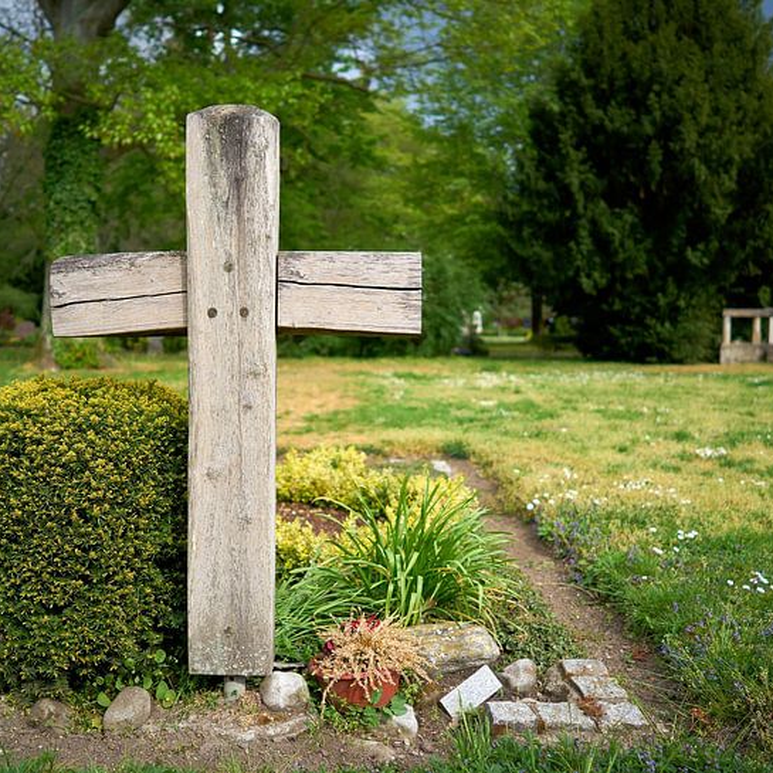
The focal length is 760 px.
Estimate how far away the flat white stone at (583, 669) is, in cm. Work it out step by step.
Opposite edges: (559, 668), (606, 666)
True span ≈ 20.8 cm
Span in the image = √((606 - 559)² + (668 - 666)²) = 47 px
Distance from the camera = focal length × true span / span in the image = 760 × 20.8 / 47 = 336.3 cm
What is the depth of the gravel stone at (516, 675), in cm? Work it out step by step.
Opposite edges: (518, 659), (518, 697)
True span ≈ 17.3 cm
Span in the image = 697 - 659 = 38 px
Distance from the camera = focal length × true span / span in the image = 760 × 17.3 / 38 = 346.0 cm
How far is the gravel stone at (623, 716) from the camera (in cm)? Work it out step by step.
Opposite edges: (598, 720), (647, 720)
True span ≈ 19.2 cm
Span in the image = 647 - 598 = 49 px
Distance from the camera = focal length × true span / span in the image = 760 × 19.2 / 49 = 297.8 cm
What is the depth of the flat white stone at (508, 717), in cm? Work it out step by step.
Opposite edges: (488, 718), (537, 715)
True span ≈ 19.5 cm
Span in the image = √((537 - 488)² + (718 - 715)²) = 49 px
Distance from the camera = focal length × true span / span in the image = 760 × 19.5 / 49 = 302.4 cm
